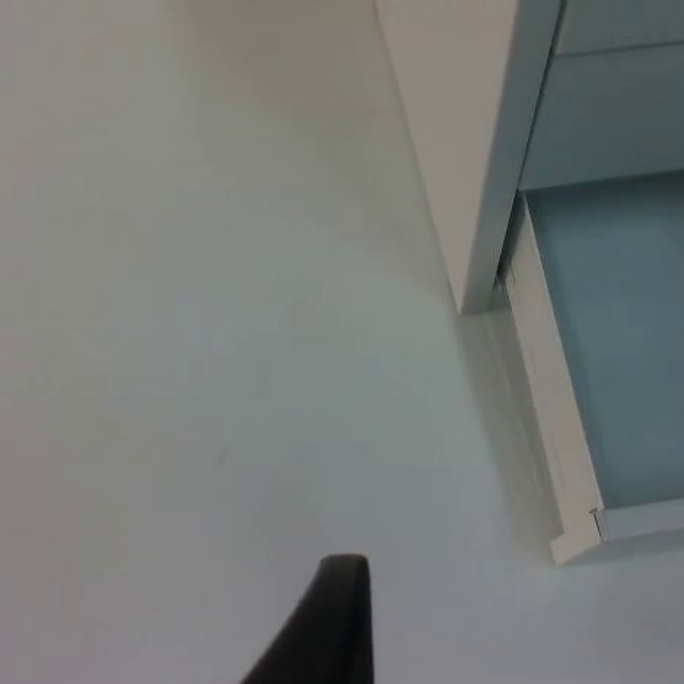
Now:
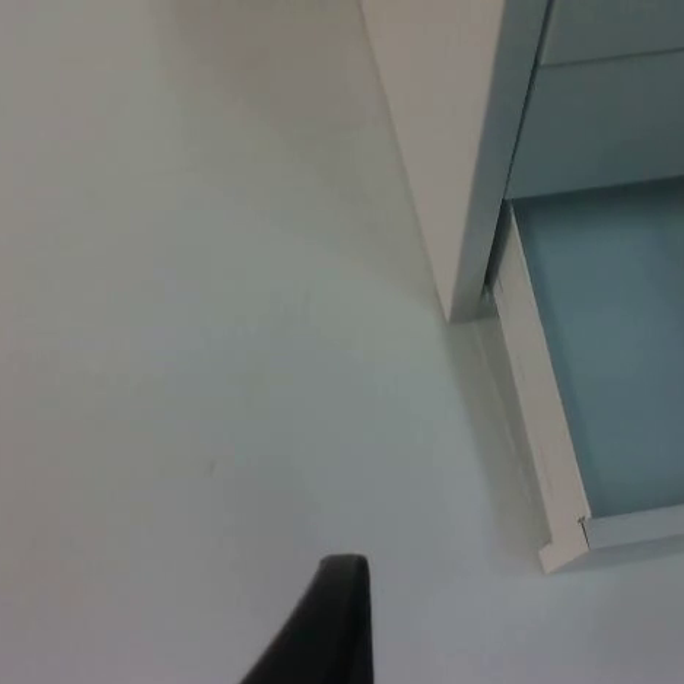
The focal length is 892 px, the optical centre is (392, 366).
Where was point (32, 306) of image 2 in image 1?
[47, 297]
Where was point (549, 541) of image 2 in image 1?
[560, 533]
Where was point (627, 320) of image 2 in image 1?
[640, 312]
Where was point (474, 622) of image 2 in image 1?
[485, 612]
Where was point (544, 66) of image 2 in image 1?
[559, 56]
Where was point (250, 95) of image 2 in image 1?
[263, 87]
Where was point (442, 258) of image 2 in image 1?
[455, 250]
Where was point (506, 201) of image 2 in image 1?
[520, 193]
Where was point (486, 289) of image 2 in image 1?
[498, 281]
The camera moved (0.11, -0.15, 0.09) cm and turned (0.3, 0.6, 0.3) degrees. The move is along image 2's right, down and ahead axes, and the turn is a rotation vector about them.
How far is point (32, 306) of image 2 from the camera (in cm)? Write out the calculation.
Match in image 1: (47, 297)
Lens distortion: small
With the camera's turn undone = (47, 297) rotated by (-0.3, -0.6, -0.3) degrees = (36, 303)
Parallax in x = 36 - 32 = 4 px, too small to triangulate
Depth ≈ 46.9 cm
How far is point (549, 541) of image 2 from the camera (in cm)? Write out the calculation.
Match in image 1: (560, 533)
Lens distortion: small
With the camera's turn undone = (560, 533) rotated by (-0.3, -0.6, -0.3) degrees = (551, 537)
Parallax in y = 537 - 541 = -4 px, too small to triangulate
Depth ≈ 41.8 cm
